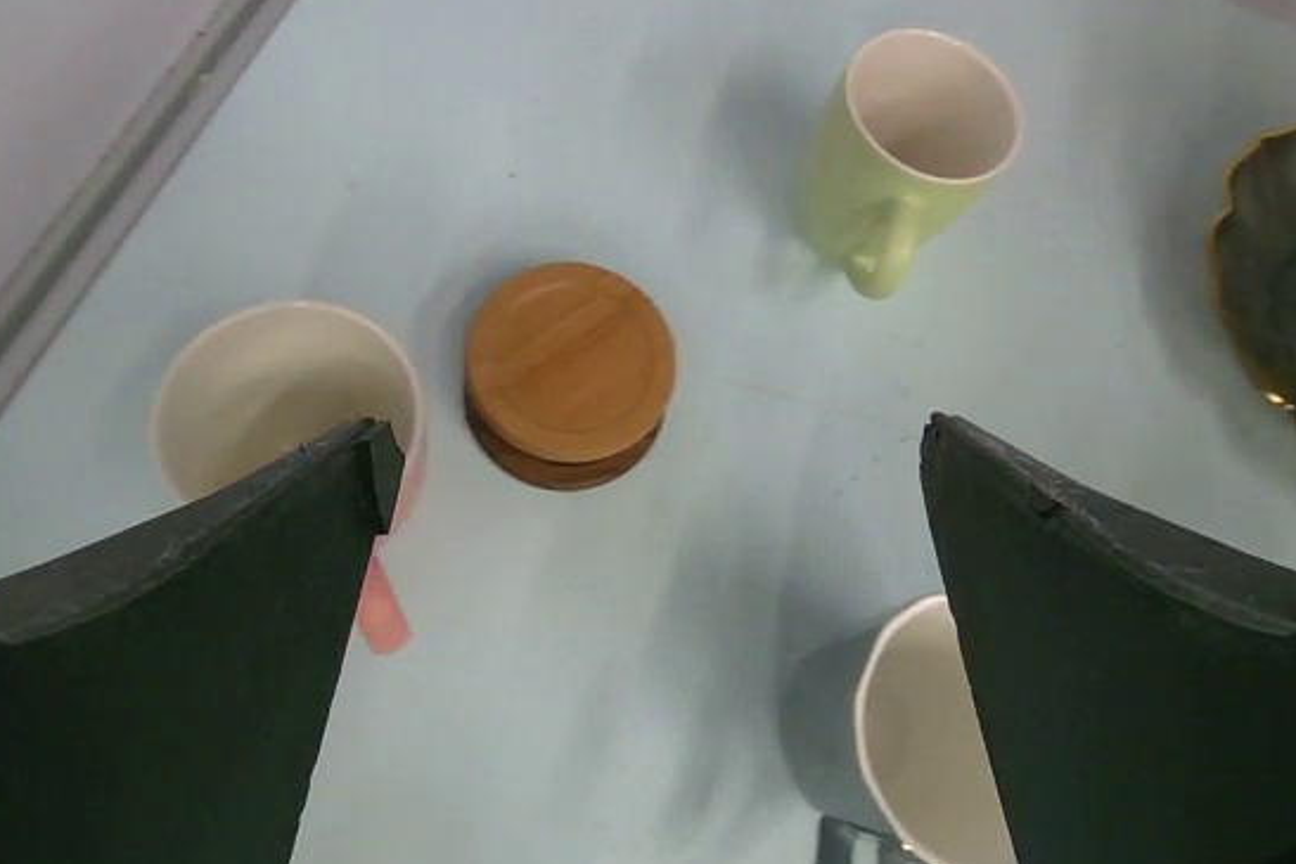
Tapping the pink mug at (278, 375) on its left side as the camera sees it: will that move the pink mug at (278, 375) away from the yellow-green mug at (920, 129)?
no
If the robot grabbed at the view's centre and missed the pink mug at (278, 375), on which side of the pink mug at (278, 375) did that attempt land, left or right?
right
